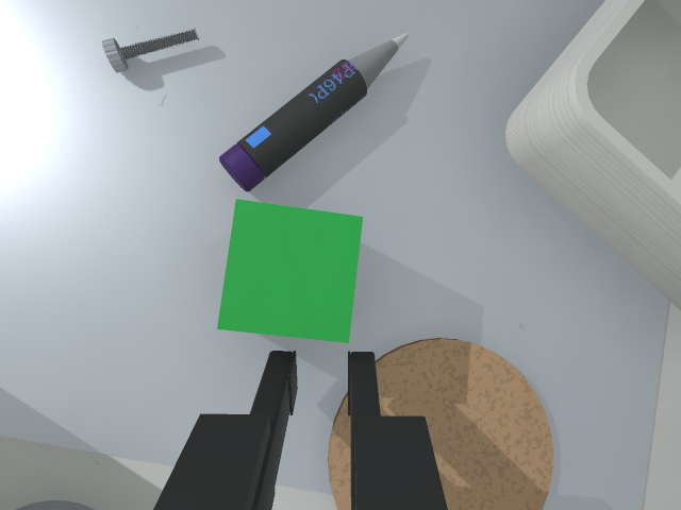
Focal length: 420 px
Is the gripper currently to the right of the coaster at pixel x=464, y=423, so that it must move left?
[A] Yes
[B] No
[B] No
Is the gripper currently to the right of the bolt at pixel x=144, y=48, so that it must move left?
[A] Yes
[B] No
[A] Yes
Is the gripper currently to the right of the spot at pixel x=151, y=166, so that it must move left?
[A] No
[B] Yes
[B] Yes
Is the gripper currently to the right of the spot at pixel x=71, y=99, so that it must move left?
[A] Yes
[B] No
[A] Yes
